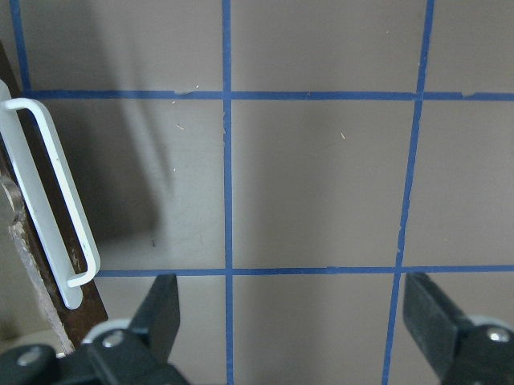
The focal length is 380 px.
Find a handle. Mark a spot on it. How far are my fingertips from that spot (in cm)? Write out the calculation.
Where the fingertips would meet: at (290, 282), depth ≈ 15.9 cm
Handle: at (68, 281), depth ≈ 32.9 cm
Forward = object depth - fingertip depth = 32.9 - 15.9 = 17.0 cm
Right of the fingertips ≈ -18.2 cm
Down from the fingertips ≈ 4.1 cm
Total distance = √(forward² + right² + down²) = √(17.0² + (-18.2)² + 4.1²) = 25.2 cm
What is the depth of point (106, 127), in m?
0.461
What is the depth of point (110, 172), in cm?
47.6
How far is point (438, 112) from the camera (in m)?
0.471
